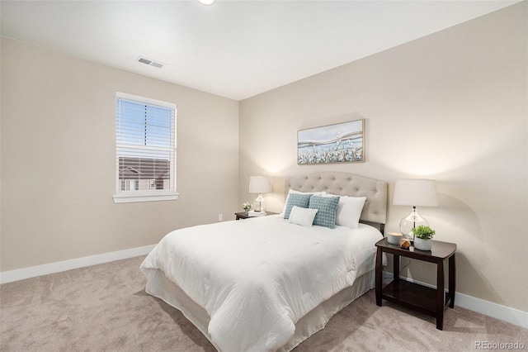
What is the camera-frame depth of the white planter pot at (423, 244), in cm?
214.6
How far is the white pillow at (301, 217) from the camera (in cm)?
283.0
